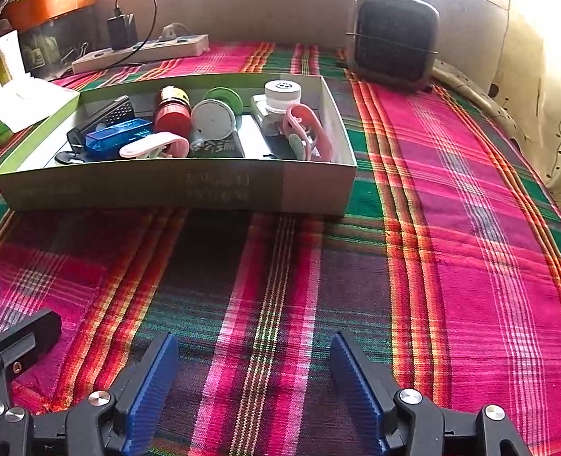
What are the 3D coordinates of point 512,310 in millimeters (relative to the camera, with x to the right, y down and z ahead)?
(138, 43, 137)

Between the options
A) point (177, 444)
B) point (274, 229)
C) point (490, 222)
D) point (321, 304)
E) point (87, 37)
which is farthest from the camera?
point (87, 37)

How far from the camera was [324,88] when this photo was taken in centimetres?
23.8

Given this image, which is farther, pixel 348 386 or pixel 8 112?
pixel 8 112

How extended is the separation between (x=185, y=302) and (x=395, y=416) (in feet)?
0.33

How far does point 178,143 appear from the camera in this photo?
19.4 centimetres

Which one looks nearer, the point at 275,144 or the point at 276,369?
the point at 276,369

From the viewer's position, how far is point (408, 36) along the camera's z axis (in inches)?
12.22

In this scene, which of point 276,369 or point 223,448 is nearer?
point 223,448

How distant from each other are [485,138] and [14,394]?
46.6 cm

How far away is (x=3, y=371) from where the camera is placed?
2.65 inches

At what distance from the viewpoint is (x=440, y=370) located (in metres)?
0.11

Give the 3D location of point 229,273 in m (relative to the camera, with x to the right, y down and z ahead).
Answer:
(-0.025, 0.022, 0.146)

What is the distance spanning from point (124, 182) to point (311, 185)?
0.340 ft

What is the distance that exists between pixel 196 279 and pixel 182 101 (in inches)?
5.93

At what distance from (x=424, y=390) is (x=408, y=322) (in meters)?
0.03

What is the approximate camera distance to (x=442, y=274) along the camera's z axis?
0.15 metres

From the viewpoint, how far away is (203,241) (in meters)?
0.16

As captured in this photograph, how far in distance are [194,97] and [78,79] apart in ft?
1.09

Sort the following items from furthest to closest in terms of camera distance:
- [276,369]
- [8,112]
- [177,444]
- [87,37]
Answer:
[87,37], [8,112], [276,369], [177,444]

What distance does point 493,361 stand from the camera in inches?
4.58

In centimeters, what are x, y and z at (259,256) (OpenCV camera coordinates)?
(-1.1, 1.5, 15.4)

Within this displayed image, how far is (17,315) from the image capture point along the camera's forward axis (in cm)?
11.5
